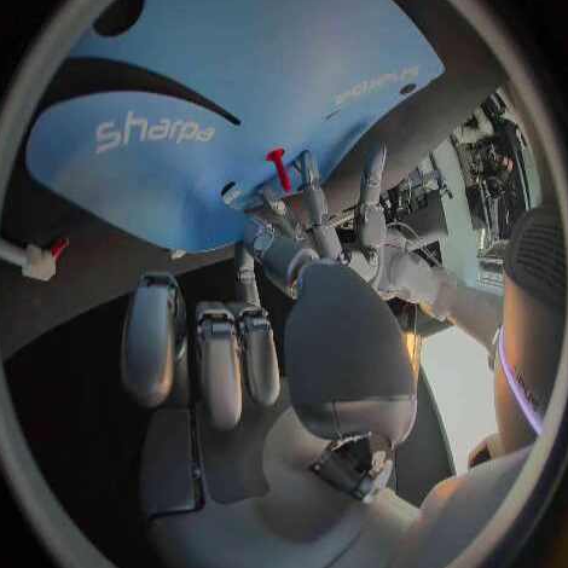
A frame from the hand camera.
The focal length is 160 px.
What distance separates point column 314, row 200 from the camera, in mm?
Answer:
160
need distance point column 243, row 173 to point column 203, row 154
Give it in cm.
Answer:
4.9
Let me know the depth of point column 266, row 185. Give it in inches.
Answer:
6.6
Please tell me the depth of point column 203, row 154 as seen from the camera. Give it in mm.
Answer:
81
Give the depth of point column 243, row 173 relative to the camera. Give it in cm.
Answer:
12.6
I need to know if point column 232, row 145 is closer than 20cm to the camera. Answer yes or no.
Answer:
yes
